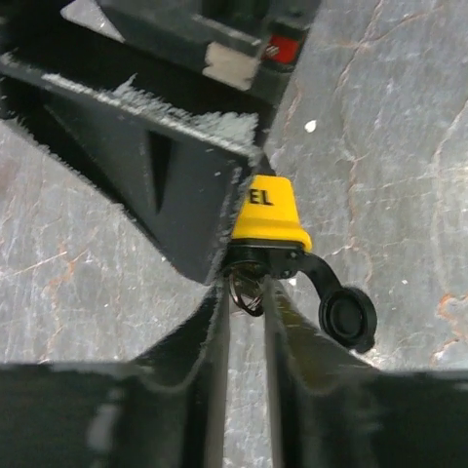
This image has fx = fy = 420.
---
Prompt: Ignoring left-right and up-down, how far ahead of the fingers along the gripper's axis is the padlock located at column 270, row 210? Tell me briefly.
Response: Around 27 mm to go.

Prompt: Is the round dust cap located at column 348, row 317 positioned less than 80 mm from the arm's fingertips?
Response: yep

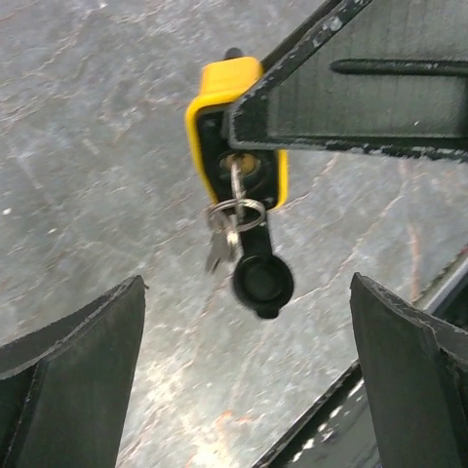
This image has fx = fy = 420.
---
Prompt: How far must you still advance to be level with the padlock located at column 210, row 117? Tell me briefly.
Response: About 30 mm along the axis.

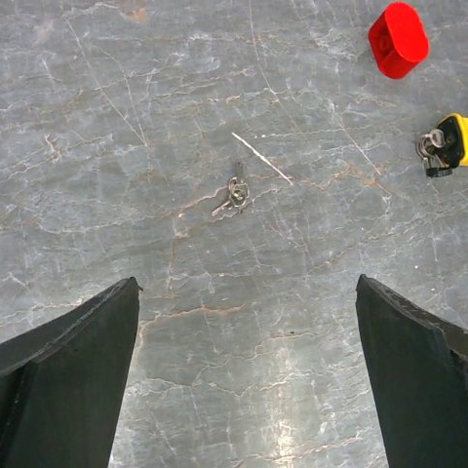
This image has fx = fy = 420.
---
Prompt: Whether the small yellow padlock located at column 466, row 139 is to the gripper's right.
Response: yep

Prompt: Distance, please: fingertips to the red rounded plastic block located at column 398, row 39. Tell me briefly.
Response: About 343 mm.

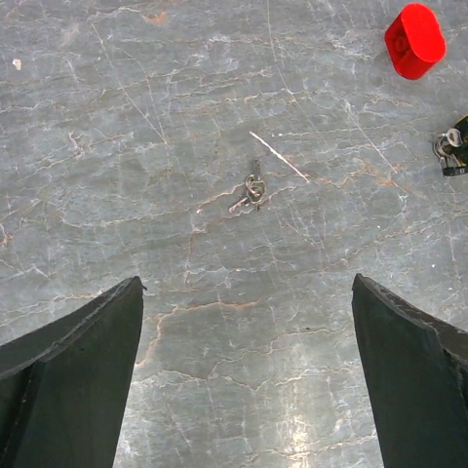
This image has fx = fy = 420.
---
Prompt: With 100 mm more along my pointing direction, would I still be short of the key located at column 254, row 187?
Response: yep

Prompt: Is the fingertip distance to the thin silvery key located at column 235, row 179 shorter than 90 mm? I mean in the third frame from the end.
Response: yep

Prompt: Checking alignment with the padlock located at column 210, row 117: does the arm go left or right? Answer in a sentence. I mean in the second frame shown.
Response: I'm going with left.

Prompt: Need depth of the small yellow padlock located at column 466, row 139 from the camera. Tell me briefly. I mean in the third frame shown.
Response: Depth: 391 mm.

